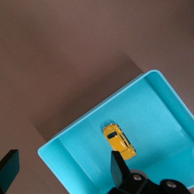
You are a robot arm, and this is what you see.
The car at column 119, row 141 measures 0.045 m across.
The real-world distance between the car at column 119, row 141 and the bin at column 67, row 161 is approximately 0.156 m.
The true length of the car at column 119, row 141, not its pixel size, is 0.103 m.
